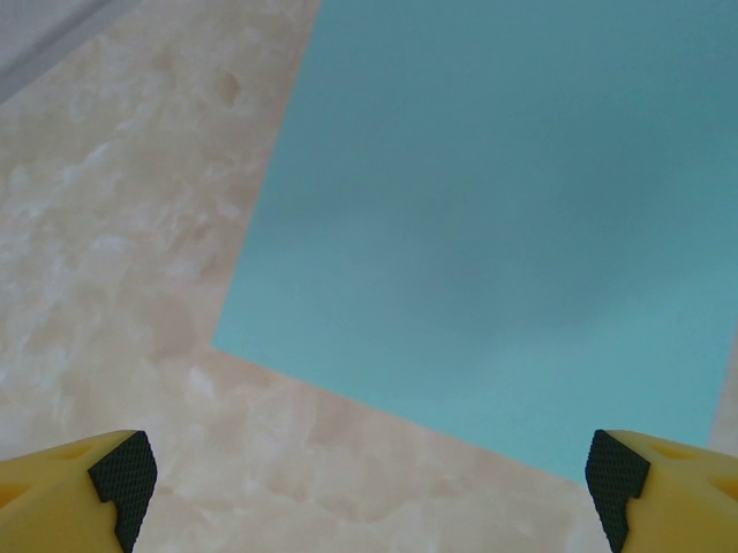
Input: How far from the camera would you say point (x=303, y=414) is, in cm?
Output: About 19.5 centimeters.
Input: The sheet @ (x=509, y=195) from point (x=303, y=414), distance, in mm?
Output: I'd say 126 millimeters.
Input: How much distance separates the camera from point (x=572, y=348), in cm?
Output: Approximately 16.9 centimeters.
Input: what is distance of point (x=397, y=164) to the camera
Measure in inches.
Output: It's 7.8 inches away.
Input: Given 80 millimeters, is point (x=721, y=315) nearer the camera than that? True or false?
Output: false
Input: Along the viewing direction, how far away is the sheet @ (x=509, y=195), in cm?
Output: The sheet @ (x=509, y=195) sits about 18.4 centimeters away.
